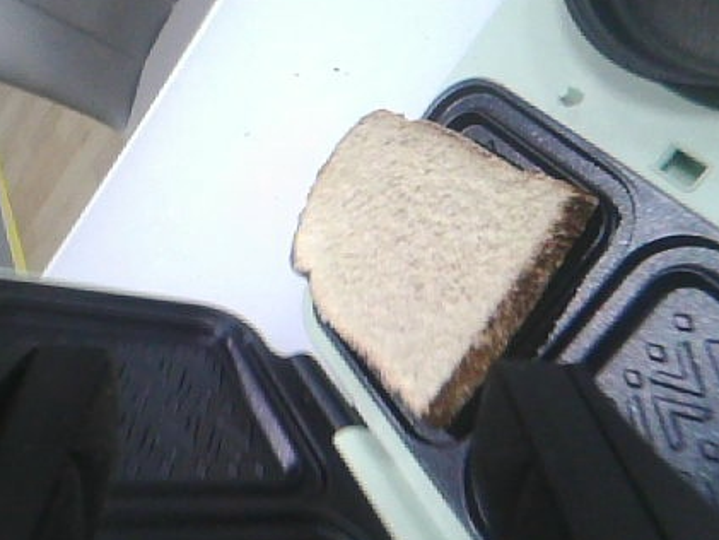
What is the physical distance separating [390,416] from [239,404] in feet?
0.206

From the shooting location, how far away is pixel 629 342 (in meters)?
0.294

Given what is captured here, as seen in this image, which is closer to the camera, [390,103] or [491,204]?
[491,204]

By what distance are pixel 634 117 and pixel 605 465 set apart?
242 mm

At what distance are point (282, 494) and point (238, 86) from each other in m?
0.380

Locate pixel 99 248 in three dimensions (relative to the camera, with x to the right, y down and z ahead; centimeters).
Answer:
(-21.6, -1.7, 68.3)

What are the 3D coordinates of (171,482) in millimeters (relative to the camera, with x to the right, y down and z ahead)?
(-65, 73, 290)

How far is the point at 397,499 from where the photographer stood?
0.325m

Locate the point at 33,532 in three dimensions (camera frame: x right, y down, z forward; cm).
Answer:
(-3.1, 2.5, 7.9)

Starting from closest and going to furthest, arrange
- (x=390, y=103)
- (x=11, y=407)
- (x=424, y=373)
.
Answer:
(x=11, y=407), (x=424, y=373), (x=390, y=103)

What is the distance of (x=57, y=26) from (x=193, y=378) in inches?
42.96

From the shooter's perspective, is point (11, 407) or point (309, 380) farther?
point (309, 380)

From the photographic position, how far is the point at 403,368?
33.8cm

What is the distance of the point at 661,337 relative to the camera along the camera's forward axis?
0.942 ft

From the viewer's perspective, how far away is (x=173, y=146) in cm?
65.0

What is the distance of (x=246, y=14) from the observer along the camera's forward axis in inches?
24.87

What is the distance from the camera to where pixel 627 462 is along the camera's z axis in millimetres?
93

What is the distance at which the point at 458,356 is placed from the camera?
32.1 cm

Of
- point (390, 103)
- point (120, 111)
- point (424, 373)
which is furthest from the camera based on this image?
point (120, 111)

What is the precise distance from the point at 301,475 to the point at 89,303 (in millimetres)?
112

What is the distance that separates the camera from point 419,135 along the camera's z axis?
36.9 cm

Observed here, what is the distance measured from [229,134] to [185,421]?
0.322m

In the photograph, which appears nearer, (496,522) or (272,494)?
(496,522)
